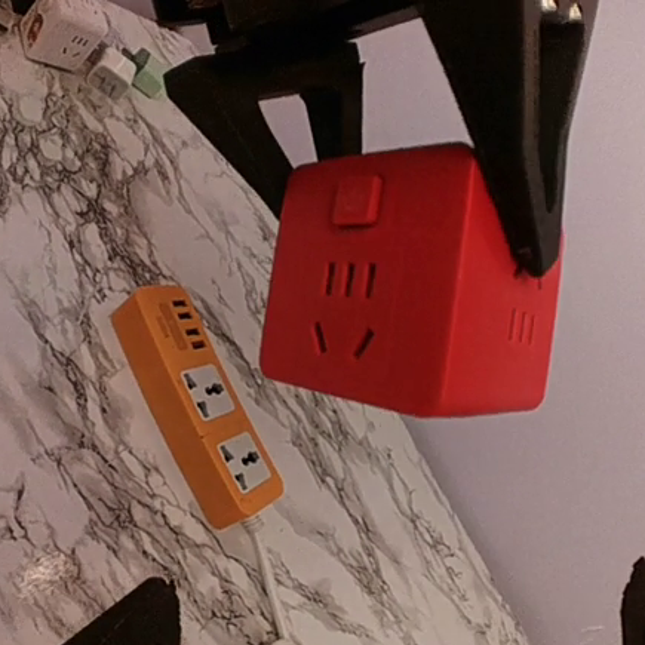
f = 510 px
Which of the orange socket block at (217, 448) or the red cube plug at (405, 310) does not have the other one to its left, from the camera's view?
The orange socket block.
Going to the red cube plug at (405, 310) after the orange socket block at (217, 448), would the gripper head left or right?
Right.
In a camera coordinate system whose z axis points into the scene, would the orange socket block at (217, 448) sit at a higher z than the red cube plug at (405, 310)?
Yes.
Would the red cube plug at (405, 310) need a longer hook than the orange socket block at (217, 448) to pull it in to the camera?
No.
